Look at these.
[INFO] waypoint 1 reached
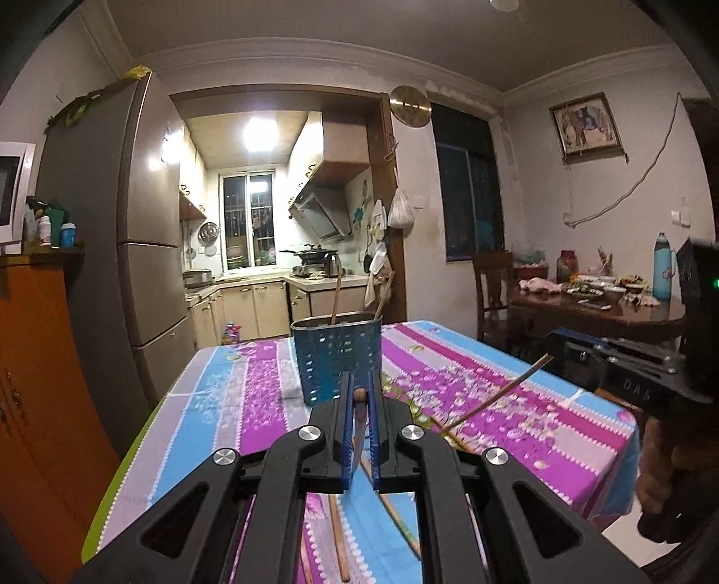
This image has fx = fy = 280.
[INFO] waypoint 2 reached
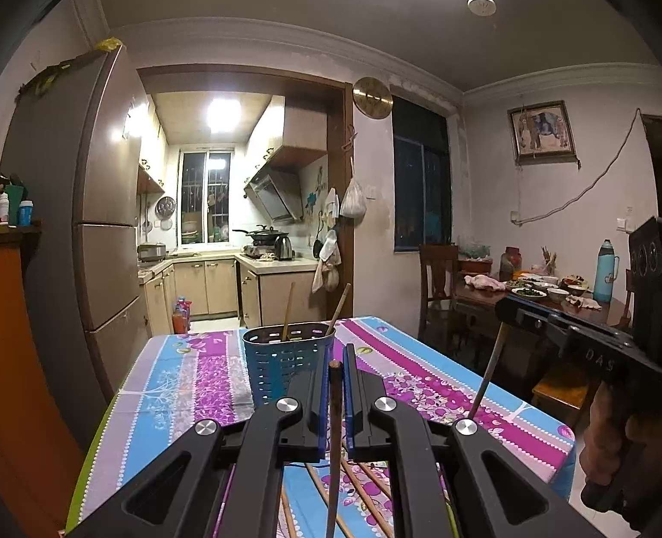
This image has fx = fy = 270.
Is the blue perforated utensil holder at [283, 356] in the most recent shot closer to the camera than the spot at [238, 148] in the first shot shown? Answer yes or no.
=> Yes.
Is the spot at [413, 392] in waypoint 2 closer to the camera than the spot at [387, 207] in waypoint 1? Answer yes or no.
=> Yes.
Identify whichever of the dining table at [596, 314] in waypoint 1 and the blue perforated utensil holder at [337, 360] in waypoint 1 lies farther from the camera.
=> The dining table.
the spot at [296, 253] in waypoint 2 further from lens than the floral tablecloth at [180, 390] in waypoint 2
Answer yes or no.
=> Yes.
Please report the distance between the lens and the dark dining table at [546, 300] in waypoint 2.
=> 0.94m.
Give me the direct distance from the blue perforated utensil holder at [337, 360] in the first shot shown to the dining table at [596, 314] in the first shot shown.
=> 0.97m.
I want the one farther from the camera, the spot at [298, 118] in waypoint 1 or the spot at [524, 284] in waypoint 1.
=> The spot at [298, 118] in waypoint 1.
